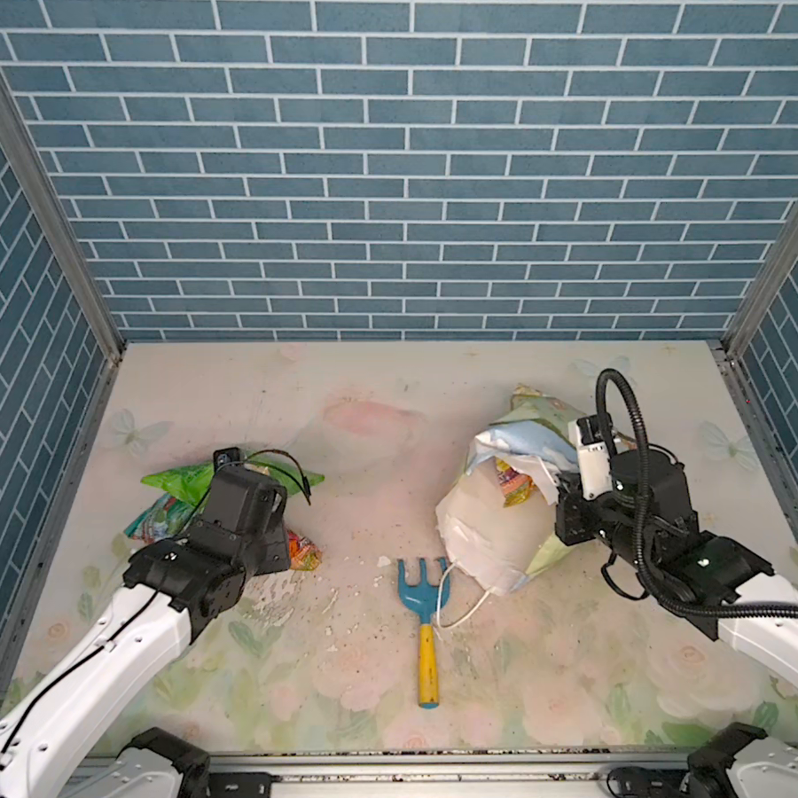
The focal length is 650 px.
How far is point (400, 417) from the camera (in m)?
1.141
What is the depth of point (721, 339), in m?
1.293
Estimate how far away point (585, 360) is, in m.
1.233
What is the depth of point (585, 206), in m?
1.055
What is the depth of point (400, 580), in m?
0.915
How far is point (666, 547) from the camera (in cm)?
61.8
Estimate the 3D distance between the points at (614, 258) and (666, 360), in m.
0.240
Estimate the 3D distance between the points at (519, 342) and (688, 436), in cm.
35.5
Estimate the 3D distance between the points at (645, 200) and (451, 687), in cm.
79.5
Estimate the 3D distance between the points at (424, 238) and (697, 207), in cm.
44.7
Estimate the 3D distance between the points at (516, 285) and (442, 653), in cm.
64.8
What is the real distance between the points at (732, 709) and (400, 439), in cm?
60.2
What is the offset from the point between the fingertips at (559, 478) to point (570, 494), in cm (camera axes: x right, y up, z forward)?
-1.3, -0.5, -10.9
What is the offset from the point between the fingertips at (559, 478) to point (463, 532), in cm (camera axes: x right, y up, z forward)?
-11.1, -9.4, 12.3
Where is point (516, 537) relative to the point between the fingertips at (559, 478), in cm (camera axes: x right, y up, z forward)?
-2.7, -10.8, 15.5
